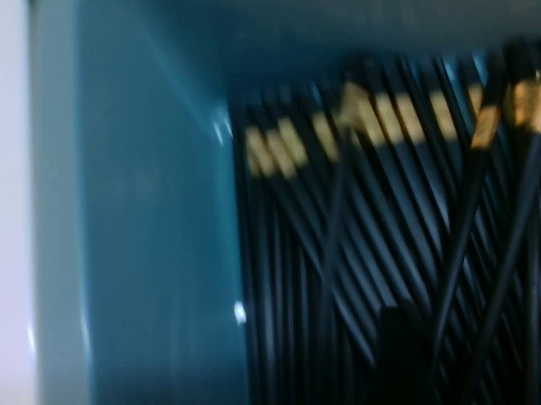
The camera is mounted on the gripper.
[INFO] depth of point (496, 73): 225 mm
[INFO] farther item, point (462, 338) vs point (75, 311): point (462, 338)
[INFO] point (411, 87) distance from point (75, 311): 167 mm
[INFO] point (314, 221) z distance from camera: 223 mm
[INFO] distance from camera to point (349, 382): 206 mm
